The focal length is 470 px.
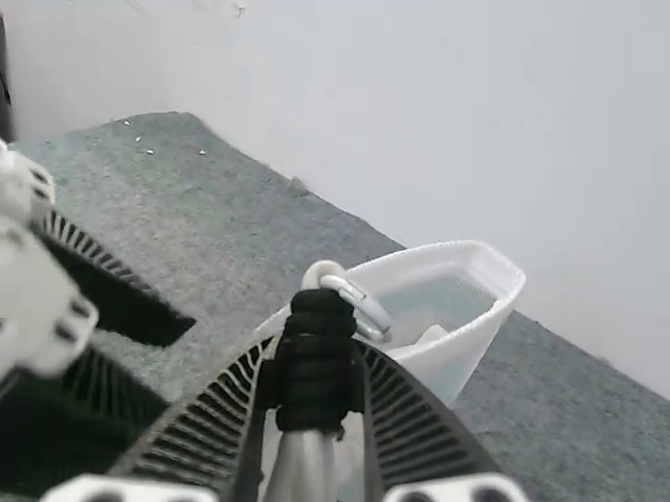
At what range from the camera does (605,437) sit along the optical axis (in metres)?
0.426

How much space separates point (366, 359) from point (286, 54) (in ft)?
1.837

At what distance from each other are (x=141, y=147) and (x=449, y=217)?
423 mm

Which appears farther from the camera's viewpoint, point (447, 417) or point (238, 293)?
point (238, 293)

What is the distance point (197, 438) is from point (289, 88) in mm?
586

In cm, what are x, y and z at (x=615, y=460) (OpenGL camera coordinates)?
(23.3, -18.1, -40.7)

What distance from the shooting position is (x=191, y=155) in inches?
25.81

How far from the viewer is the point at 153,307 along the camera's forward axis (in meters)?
0.141

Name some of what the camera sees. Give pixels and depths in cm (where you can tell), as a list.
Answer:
- pale wall [419, 94]: 51.6 cm
- metal ring [351, 294]

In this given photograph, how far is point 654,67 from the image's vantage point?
0.385 meters

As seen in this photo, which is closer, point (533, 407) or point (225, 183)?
point (533, 407)

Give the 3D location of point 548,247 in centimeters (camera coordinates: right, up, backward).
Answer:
(21.4, 0.4, -49.8)

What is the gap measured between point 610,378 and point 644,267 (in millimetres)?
122

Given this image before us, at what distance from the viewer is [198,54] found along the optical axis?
0.693 metres

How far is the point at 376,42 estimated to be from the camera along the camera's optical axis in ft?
1.713

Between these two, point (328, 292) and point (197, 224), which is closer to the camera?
point (328, 292)

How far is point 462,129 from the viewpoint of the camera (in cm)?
50.3

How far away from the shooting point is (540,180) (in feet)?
1.558
